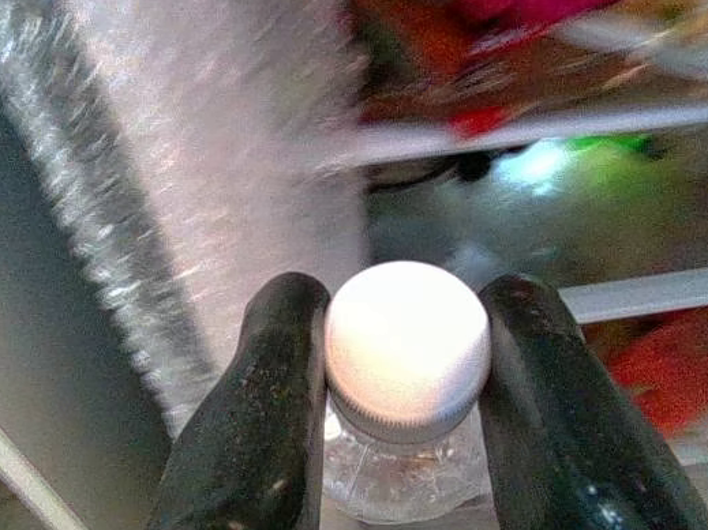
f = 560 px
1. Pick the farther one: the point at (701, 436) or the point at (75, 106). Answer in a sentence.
Depth comparison of the point at (701, 436) and the point at (75, 106): the farther is the point at (701, 436).
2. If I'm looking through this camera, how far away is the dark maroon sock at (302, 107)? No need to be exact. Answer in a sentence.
I can't spot any dark maroon sock.
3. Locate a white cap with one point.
(405, 341)
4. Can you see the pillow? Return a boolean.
False
